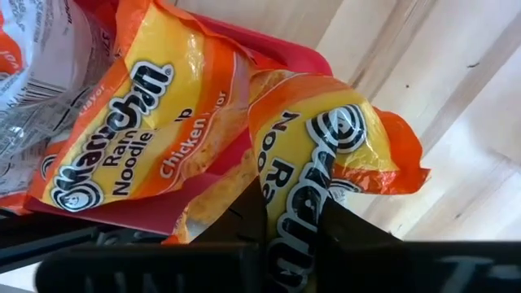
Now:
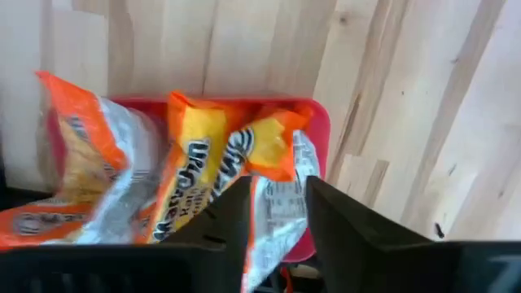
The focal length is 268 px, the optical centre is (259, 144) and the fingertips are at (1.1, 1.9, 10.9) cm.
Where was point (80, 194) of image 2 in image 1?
out of view
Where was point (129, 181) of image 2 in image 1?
[17, 94]
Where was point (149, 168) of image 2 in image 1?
[66, 86]
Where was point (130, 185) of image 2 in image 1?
[20, 101]
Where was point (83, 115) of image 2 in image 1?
out of view
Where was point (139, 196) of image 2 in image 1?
[47, 124]
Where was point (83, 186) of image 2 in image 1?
out of view
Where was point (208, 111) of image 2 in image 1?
[180, 26]
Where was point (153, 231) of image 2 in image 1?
[56, 176]
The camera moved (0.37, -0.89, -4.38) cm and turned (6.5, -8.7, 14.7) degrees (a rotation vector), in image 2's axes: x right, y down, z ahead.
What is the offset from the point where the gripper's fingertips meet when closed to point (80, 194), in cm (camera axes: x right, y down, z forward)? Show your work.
In image 1: out of view, so can't triangulate
Depth by eye ≈ 16.6 cm
Right of the camera = (x − centre x) × depth ÷ focal length = (80 − 259) × 16.6 ÷ 268 = -11.1 cm
Down from the camera = (y − centre y) × depth ÷ focal length = (194 − 144) × 16.6 ÷ 268 = 3.1 cm
From the fingertips = (right, down, depth) − fingertips = (-11.1, 3.1, 16.6) − (1.1, 1.9, 10.9) = (-12.2, 1.2, 5.7) cm
Would closing now pinch that exact spot? no
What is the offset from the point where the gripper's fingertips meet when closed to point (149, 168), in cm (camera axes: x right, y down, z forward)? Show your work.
In image 1: (66, 86)
Lens distortion: small
Corrected for the turn = (66, 86) rotated by (-6.5, 8.7, -14.7) degrees = (119, 161)
Disparity in x = 119 − 149 = -30 px
Pixels from centre = 119 − 259 = -140 px
Depth = (focal length × move right − pixels from centre × move ahead) ÷ disparity = (268 × 0.37 − (-140) × (-4.38)) ÷ (-30) = (99.16 − 613.2) ÷ (-30) = -514.04 ÷ (-30) = 17.1 cm
Right of the camera = (x − centre x) × depth ÷ focal length = (149 − 259) × 17.1 ÷ 268 = -7.0 cm
Down from the camera = (y − centre y) × depth ÷ focal length = (168 − 144) × 17.1 ÷ 268 = 1.5 cm
From the fingertips = (right, down, depth) − fingertips = (-7.0, 1.5, 17.1) − (1.1, 1.9, 10.9) = (-8.1, -0.4, 6.2) cm
Would closing now pinch that exact spot? no
